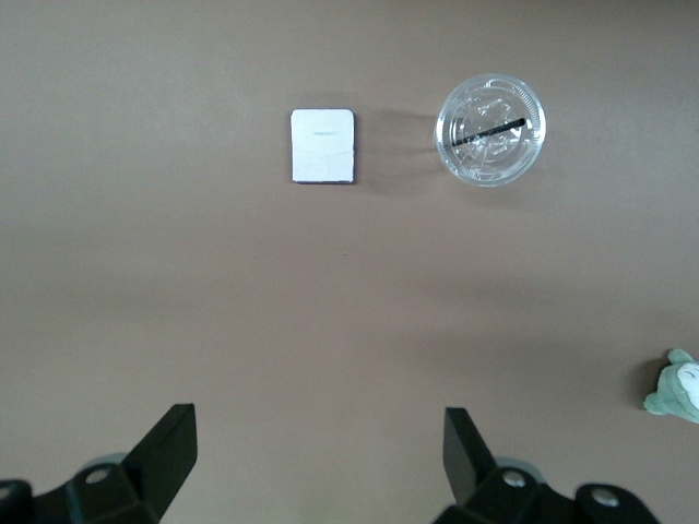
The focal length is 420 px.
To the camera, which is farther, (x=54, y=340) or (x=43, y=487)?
(x=43, y=487)

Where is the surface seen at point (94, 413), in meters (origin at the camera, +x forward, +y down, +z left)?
(0.606, 0.217, 0.373)

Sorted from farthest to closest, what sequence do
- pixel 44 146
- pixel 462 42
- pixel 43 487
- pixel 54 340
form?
pixel 43 487 > pixel 54 340 > pixel 44 146 > pixel 462 42

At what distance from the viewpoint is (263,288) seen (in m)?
0.561

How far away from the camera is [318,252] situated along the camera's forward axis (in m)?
0.550

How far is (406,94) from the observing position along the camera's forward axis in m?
0.507

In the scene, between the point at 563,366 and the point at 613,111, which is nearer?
the point at 613,111

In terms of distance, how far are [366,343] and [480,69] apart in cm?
37.2

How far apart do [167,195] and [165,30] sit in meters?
0.196

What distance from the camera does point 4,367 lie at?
23.34 inches

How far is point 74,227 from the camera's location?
54.8 centimetres

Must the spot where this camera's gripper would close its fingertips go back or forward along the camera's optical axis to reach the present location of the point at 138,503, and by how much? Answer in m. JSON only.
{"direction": "back", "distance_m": 0.064}

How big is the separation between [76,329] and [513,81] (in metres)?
0.615

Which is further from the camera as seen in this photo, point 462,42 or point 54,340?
point 54,340

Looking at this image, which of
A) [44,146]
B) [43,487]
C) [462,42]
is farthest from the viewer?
[43,487]

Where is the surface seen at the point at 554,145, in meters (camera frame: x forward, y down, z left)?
(0.515, -0.145, -0.248)

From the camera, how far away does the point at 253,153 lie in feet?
1.723

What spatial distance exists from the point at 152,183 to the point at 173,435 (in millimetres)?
476

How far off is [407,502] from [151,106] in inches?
25.64

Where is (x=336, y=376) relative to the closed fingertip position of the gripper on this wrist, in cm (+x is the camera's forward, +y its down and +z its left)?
(42.1, 9.6, 1.0)

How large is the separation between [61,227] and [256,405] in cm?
35.2

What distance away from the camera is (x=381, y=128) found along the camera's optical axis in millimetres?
517

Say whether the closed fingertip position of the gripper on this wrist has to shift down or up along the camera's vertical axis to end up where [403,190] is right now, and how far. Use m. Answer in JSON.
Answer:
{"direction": "up", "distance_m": 0.152}

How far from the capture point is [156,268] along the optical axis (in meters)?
0.558

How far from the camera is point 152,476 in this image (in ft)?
0.384

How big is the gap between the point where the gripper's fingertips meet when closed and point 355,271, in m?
0.393

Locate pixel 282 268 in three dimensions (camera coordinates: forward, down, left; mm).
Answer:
(555, 6, 92)
